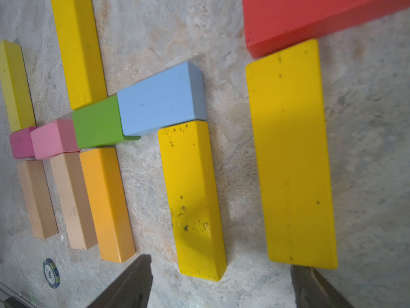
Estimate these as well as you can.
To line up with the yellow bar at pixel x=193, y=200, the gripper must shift left.
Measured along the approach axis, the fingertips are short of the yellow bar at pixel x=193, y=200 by 2 cm.
